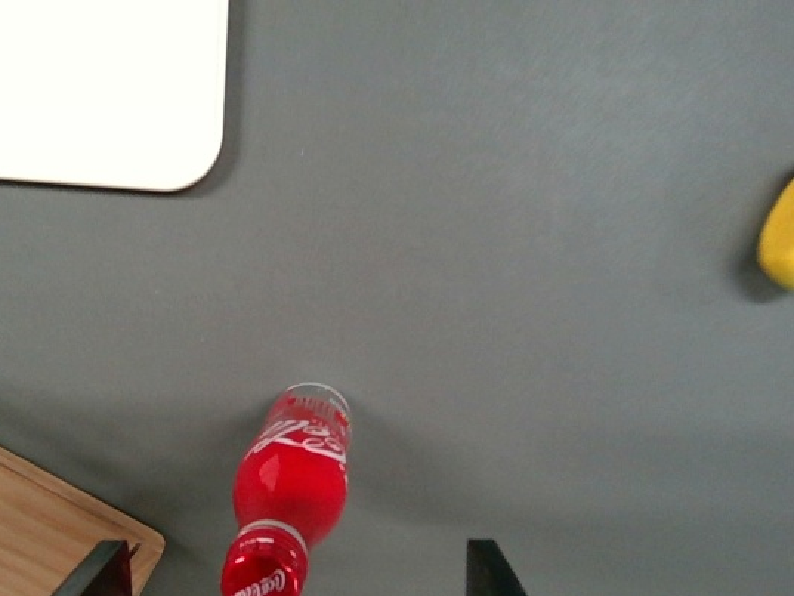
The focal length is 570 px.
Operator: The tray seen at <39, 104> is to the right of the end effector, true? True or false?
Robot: false
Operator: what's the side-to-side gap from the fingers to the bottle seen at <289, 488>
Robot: left by 0.7 cm
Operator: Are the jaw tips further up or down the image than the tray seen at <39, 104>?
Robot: down
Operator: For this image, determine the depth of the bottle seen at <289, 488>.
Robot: 23.8 cm
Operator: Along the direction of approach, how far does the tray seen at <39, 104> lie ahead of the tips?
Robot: 20.2 cm
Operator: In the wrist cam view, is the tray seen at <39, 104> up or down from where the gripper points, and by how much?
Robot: up by 17.7 cm
